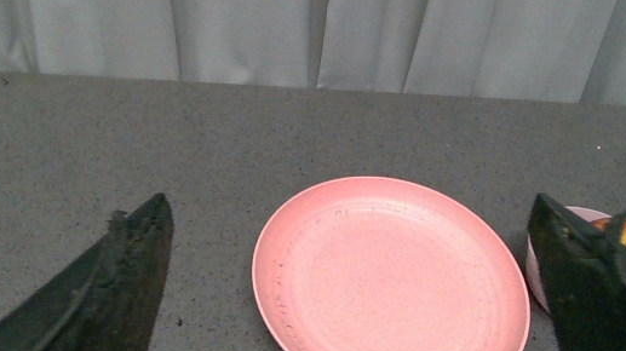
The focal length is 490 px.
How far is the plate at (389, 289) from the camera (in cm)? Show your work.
Actual size: about 22.2 cm
Edge pixels: (254, 290), (526, 290)
Apparent size = 526 - 254 = 272 px
Distance from the camera = focal length * actual size / apparent size = 490 * 22.2 / 272 = 40.0 cm
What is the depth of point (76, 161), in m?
0.545
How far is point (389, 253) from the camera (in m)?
0.443
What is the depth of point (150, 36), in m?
0.674
